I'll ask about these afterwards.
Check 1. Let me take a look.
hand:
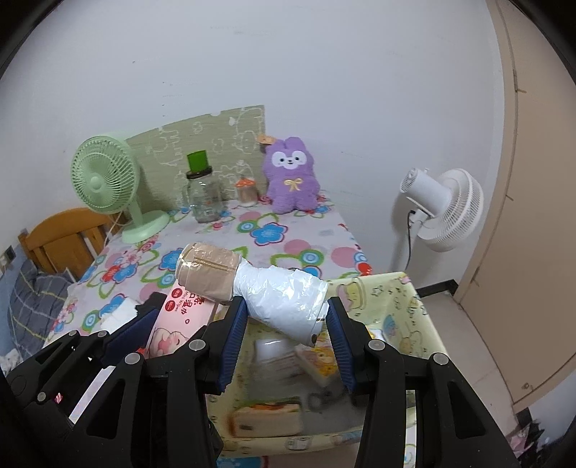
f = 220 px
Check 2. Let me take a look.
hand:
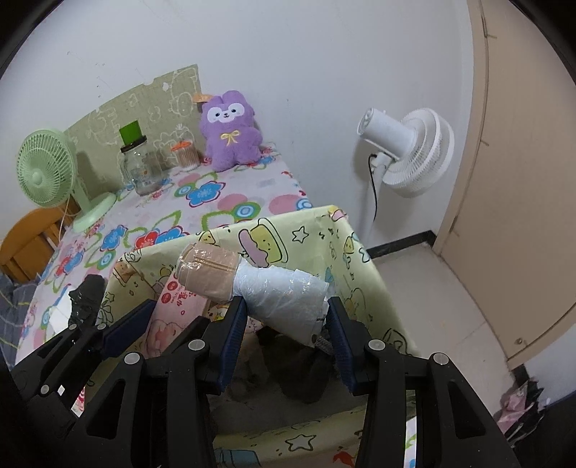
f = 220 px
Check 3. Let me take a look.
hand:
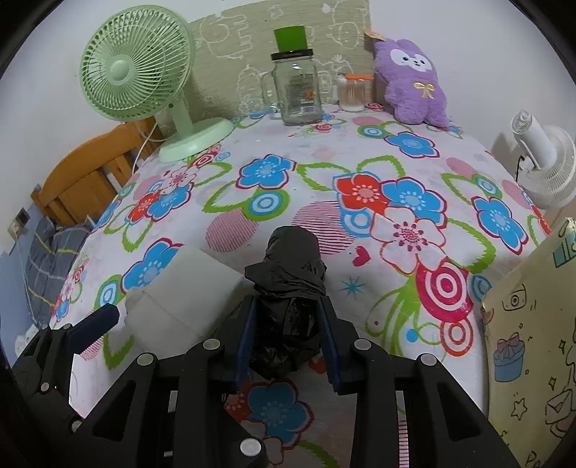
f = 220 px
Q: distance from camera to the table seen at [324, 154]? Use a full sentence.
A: The z-distance from the camera to the table seen at [324, 154] is 26.7 centimeters.
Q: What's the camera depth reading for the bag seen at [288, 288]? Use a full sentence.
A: The bag seen at [288, 288] lies at roughly 11.8 centimeters from the camera.
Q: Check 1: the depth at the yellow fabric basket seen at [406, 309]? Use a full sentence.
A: The camera sees the yellow fabric basket seen at [406, 309] at a depth of 19.6 centimeters.
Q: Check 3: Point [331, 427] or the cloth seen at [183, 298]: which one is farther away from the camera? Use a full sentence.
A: Checking point [331, 427] against the cloth seen at [183, 298], the farther from the camera turns out to be the cloth seen at [183, 298].
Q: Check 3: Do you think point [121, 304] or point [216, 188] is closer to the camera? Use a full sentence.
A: When point [121, 304] and point [216, 188] are compared by distance to the camera, the closer is point [121, 304].
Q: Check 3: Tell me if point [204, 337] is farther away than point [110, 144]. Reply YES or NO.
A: NO
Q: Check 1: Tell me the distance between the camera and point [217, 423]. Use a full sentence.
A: The depth of point [217, 423] is 11.8 centimeters.
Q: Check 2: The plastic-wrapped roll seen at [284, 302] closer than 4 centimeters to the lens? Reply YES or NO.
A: NO
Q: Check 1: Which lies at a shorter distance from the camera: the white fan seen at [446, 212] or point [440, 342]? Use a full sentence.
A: In the depth comparison of the white fan seen at [446, 212] and point [440, 342], the closer one is point [440, 342].
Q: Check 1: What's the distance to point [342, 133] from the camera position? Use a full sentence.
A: Judging by eye, point [342, 133] is 59.6 centimeters from the camera.
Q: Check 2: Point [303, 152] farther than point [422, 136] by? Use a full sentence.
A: The depth of point [303, 152] exceeds that of point [422, 136] by 20.0 centimeters.
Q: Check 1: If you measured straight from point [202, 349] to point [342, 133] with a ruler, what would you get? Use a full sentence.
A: Measured in 3D, the distance from point [202, 349] to point [342, 133] is 67.9 centimeters.
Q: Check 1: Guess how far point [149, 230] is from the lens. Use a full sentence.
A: The camera sees point [149, 230] at a depth of 54.1 centimeters.
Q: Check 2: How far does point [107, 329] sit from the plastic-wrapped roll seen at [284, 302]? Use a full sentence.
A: The plastic-wrapped roll seen at [284, 302] and point [107, 329] are 11.3 centimeters apart.
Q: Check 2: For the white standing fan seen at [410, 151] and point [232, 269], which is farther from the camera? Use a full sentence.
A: Between the white standing fan seen at [410, 151] and point [232, 269], the object deeper in the scene is the white standing fan seen at [410, 151].
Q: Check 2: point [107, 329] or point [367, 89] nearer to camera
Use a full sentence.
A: Looking at point [107, 329] and point [367, 89], what sits nearer the lens is point [107, 329].
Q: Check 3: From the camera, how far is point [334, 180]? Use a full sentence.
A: Seen from the camera, point [334, 180] lies at a depth of 22.8 centimeters.
